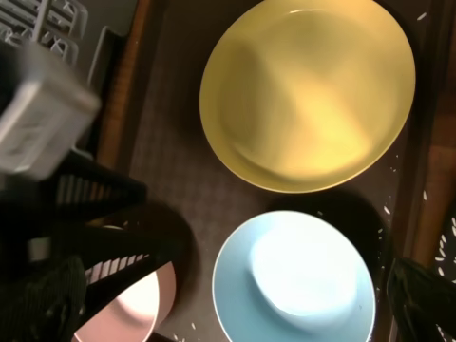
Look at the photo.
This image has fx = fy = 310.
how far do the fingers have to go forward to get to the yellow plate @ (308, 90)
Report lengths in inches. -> 8.4 in
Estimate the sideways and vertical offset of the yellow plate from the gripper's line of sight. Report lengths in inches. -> right 2.7 in and up 0.8 in
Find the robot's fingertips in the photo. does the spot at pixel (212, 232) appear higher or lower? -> higher
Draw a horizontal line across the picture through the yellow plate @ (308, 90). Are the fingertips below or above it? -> below
